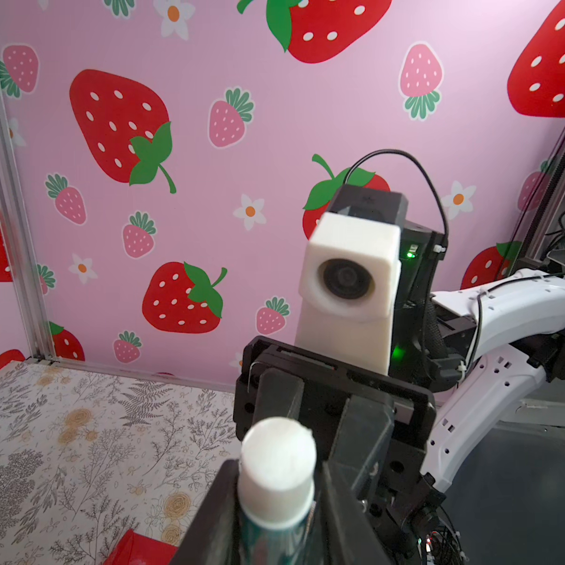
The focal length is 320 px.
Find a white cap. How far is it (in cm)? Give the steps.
Position in the image: (277, 446)
Opposite edges: (239, 470), (312, 476)
Apparent size = √((312 - 239)² + (476 - 470)²) = 73 px
Real size ≈ 1.6 cm
Depth = focal length × real size / apparent size = 320 × 1.6 / 73 = 7.0 cm
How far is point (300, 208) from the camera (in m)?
0.577
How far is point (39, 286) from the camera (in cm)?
68.2
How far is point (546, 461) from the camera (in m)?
0.623
